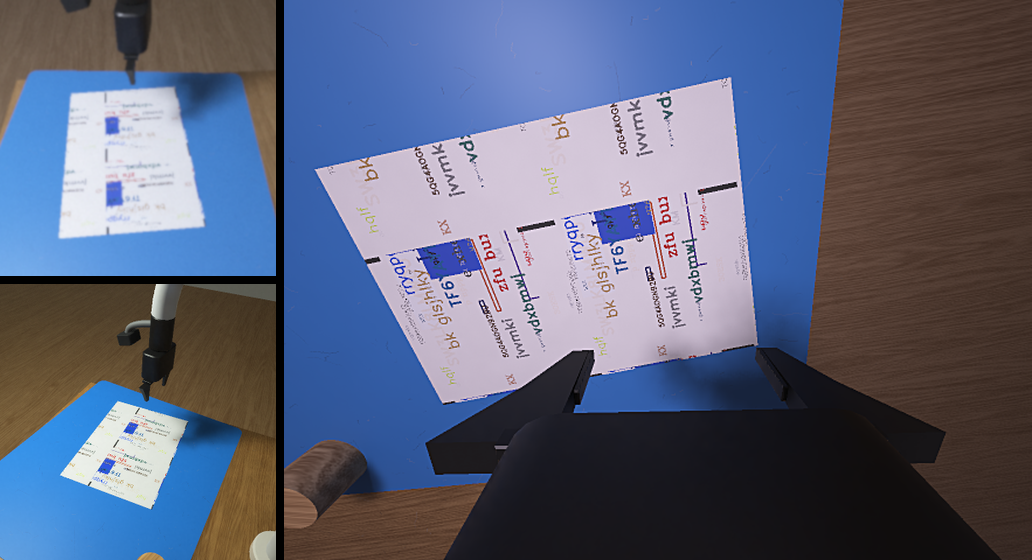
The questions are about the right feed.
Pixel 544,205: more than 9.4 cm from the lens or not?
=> Yes
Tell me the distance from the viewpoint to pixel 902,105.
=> 94.2 cm
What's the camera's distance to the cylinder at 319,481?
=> 24.4 cm
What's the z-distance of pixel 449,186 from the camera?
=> 20.4 cm
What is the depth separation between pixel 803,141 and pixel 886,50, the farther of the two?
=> 69.0 cm
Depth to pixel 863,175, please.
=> 100.7 cm
